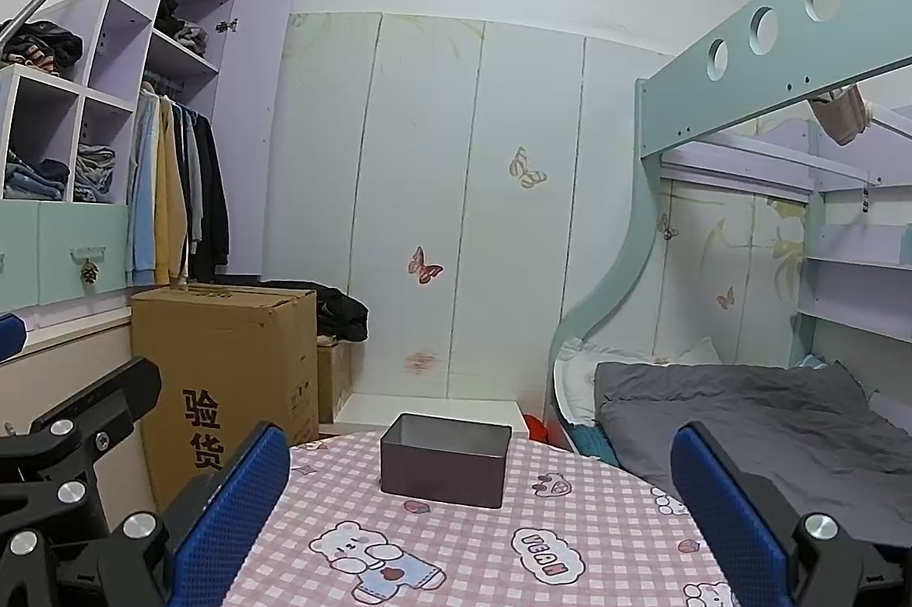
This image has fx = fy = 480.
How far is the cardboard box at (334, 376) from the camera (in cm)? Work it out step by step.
Actual span ≈ 26.9 cm
Opposite edges: (333, 423), (335, 339)
Span in the image = √((335 − 333)² + (423 − 339)²) = 84 px
Depth = focal length × actual span / span in the image = 480 × 26.9 / 84 = 153.7 cm
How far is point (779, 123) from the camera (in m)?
1.729
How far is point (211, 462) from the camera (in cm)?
103.9
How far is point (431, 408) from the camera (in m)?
1.665
